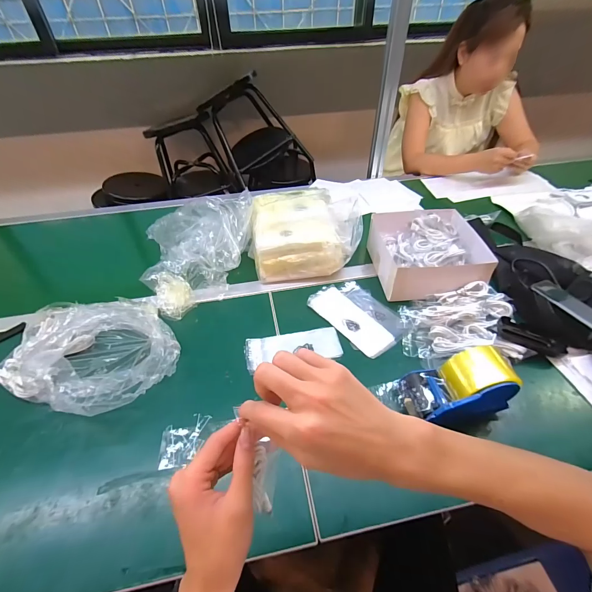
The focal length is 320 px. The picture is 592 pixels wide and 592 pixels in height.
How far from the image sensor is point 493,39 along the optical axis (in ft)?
3.15

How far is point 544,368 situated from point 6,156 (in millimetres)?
2103

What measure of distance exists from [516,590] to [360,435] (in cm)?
121.9

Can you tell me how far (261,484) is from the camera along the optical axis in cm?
31.4

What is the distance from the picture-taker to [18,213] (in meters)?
1.50

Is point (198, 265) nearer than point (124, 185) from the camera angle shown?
Yes

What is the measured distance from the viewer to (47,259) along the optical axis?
1831 mm

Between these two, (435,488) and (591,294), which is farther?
(591,294)

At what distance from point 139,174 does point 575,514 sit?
1.95 meters

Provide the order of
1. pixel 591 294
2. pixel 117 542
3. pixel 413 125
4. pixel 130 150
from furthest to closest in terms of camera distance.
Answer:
1. pixel 130 150
2. pixel 413 125
3. pixel 591 294
4. pixel 117 542

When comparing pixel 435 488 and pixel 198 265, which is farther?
pixel 198 265

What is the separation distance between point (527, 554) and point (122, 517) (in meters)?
0.95

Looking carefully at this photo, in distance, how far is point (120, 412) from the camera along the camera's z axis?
521 millimetres

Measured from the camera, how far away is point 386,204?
0.96 metres

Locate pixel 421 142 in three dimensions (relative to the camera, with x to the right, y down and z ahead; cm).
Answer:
(45.5, -55.6, 114.5)

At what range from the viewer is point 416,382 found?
48.4cm

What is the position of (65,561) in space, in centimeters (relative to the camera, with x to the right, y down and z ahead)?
(-27.8, 32.1, 38.1)

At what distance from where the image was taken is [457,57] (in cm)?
104.3

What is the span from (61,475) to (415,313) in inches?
25.08

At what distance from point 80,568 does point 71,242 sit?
6.297ft

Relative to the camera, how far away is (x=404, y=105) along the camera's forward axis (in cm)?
123.4

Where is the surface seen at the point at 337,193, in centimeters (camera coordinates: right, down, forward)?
(13.7, -33.5, 103.3)

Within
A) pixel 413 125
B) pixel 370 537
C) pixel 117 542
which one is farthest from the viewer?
pixel 413 125
